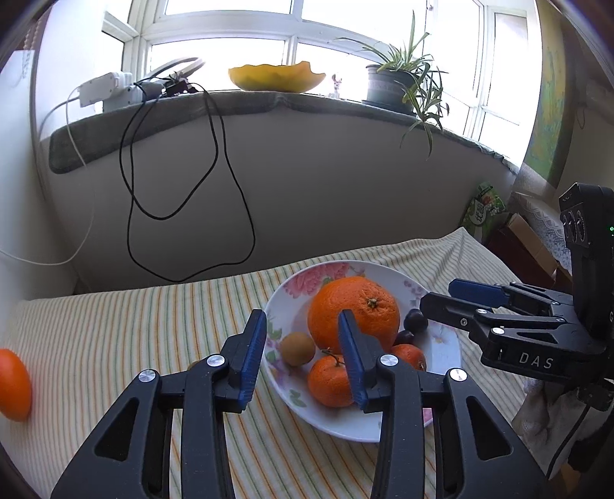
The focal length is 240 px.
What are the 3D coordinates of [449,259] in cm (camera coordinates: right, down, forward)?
(23.2, 0.6, 32.3)

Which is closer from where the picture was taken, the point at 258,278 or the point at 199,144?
the point at 258,278

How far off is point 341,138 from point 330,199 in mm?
129

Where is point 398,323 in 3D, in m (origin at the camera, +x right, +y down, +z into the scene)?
(0.073, 0.052, 0.166)

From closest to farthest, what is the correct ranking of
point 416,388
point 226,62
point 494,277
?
point 416,388, point 494,277, point 226,62

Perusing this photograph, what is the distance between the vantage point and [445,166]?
53.9cm

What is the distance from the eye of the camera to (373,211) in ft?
1.786

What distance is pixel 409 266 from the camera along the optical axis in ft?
0.980

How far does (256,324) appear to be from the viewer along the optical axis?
103 millimetres

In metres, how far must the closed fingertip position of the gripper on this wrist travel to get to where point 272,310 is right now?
0.063

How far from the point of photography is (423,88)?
32.6 cm

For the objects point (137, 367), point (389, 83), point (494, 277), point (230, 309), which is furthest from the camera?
point (389, 83)

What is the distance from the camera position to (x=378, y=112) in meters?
0.390

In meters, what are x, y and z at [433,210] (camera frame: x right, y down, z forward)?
(0.400, -0.136, 0.635)

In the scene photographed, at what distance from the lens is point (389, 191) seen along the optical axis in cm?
52.3

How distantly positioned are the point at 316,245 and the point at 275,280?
0.300 metres

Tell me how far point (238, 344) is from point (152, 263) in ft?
1.362

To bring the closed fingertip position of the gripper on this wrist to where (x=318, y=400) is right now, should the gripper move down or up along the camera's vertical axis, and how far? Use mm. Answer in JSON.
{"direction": "down", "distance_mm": 59}

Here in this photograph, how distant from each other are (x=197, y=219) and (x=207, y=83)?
856 mm

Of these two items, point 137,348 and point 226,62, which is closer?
point 137,348

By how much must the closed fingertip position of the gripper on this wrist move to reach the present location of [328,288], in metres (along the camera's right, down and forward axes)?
(0.020, -0.009, 0.047)

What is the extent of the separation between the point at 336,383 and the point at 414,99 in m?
0.442

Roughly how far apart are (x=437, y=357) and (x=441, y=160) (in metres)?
0.558

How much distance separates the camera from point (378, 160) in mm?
458

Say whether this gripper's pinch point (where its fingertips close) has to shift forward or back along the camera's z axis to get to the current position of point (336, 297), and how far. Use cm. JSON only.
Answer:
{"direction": "forward", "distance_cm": 3.7}

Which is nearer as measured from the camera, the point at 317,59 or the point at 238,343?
the point at 238,343

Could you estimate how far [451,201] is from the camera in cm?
64.3
